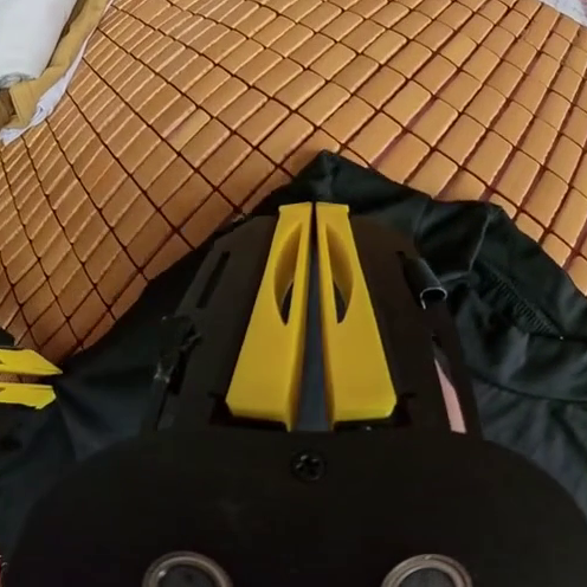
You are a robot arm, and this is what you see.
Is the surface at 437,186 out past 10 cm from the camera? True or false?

true

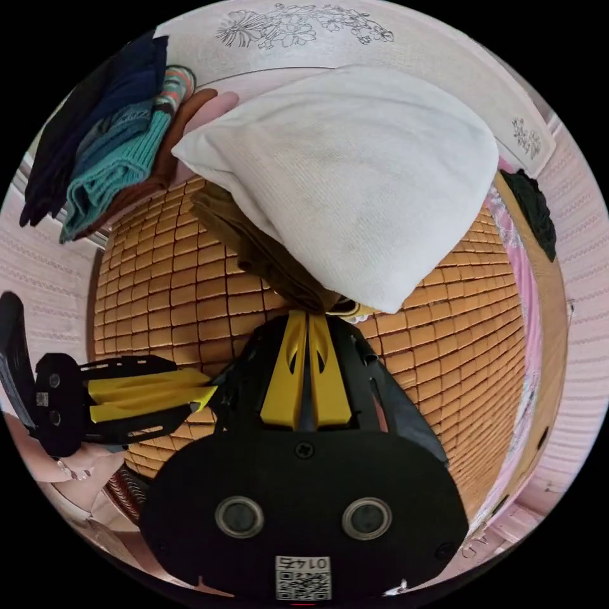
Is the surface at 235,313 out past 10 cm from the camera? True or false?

true

